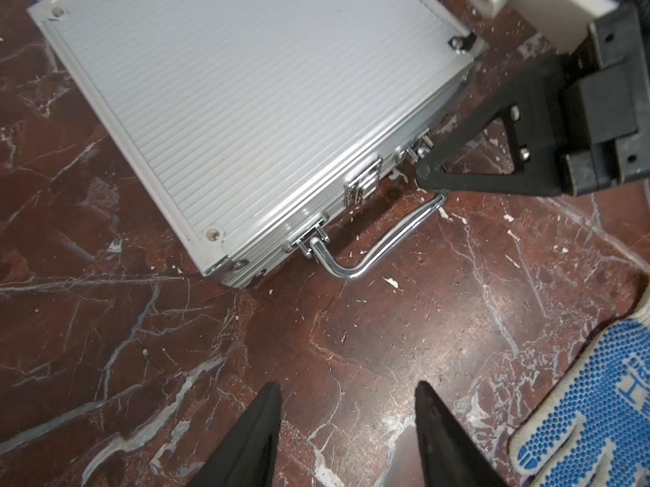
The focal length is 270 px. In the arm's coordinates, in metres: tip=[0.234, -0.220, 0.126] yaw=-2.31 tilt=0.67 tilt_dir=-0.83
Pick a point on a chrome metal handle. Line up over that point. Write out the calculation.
Chrome metal handle: at (406, 225)
Spot straight below the gripper: (335, 344)
Gap right in the picture ~ 0.052 m
Gap up in the picture ~ 0.084 m
Picture right, in the arm's axes = (cos(yaw), sin(yaw)) = (cos(-2.31), sin(-2.31)) = (-0.674, -0.739)
Picture up, in the arm's axes = (-sin(yaw), cos(yaw)) = (0.739, -0.674)
Move = gap right * picture right + gap up * picture up = 0.052 * (-0.674, -0.739) + 0.084 * (0.739, -0.674) = (0.027, -0.095) m
Goal = tip + move = (0.234, -0.220) + (0.027, -0.095) = (0.261, -0.315) m
Distance to move = sqrt(0.027**2 + (-0.095)**2) = 0.099 m
Lined up to begin with (within 0.02 m)? 0.099 >= 0.02, so no
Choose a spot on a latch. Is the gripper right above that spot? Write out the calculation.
Latch: at (360, 188)
Spot straight below the gripper: (335, 344)
Gap right in the picture ~ 0.015 m
Gap up in the picture ~ 0.103 m
Picture right, in the arm's axes = (cos(yaw), sin(yaw)) = (cos(-2.31), sin(-2.31)) = (-0.674, -0.739)
Picture up, in the arm's axes = (-sin(yaw), cos(yaw)) = (0.739, -0.674)
Move = gap right * picture right + gap up * picture up = 0.015 * (-0.674, -0.739) + 0.103 * (0.739, -0.674) = (0.066, -0.081) m
Goal = tip + move = (0.234, -0.220) + (0.066, -0.081) = (0.300, -0.301) m
Distance to move = sqrt(0.066**2 + (-0.081)**2) = 0.104 m
Lined up (within 0.02 m)? 0.104 >= 0.02, so no
